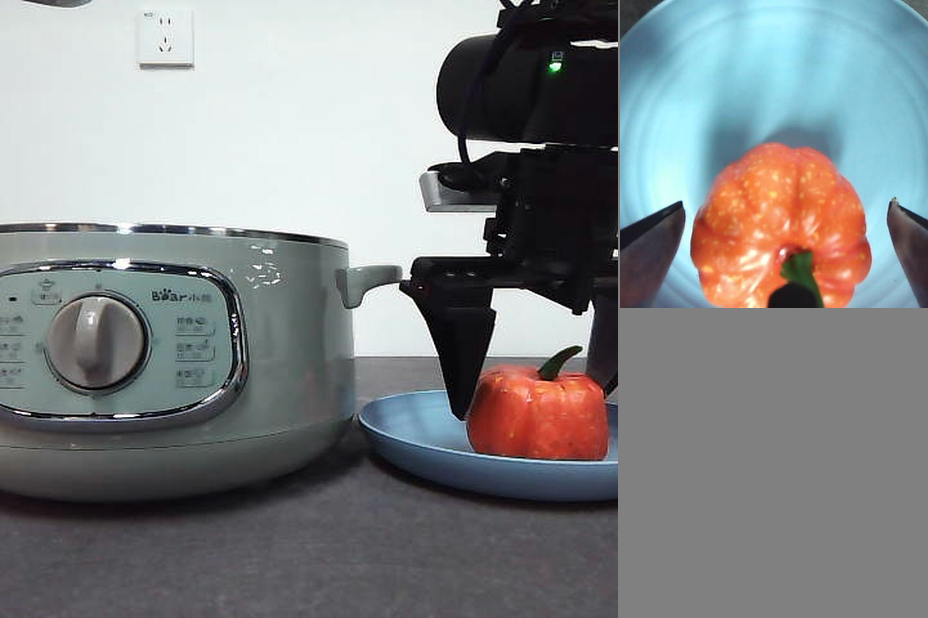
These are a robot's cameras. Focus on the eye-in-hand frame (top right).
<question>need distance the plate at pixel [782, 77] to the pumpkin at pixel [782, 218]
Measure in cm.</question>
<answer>8.6</answer>
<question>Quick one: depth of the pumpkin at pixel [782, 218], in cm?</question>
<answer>11.0</answer>
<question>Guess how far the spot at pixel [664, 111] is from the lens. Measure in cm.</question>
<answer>16.1</answer>
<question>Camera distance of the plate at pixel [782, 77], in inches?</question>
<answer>6.4</answer>
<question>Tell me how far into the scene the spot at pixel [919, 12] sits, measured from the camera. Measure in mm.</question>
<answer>161</answer>
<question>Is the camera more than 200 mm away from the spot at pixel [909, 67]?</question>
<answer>No</answer>
